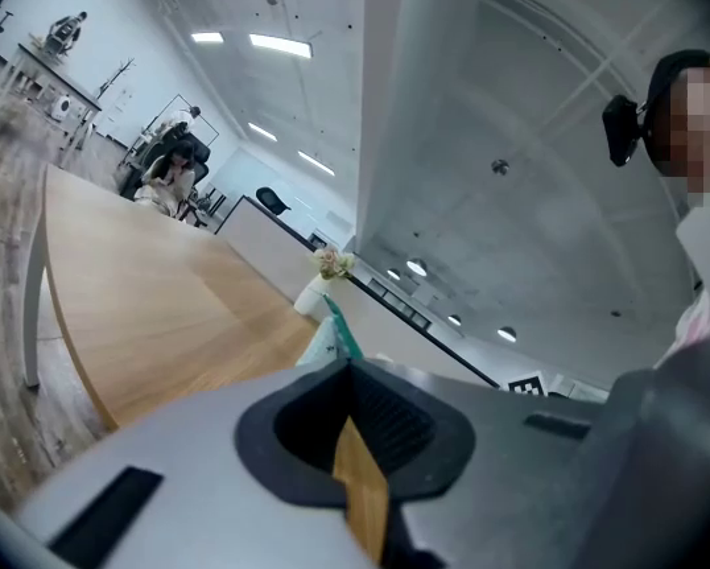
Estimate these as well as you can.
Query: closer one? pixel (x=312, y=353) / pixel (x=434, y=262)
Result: Pixel (x=312, y=353).
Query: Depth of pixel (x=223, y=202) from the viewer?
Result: 473 centimetres.
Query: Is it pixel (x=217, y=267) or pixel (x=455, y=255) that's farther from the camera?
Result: Pixel (x=455, y=255).
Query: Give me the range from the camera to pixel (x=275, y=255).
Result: 87 centimetres.
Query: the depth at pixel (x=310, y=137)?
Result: 410 centimetres.
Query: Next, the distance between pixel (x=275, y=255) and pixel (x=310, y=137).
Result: 482 centimetres.
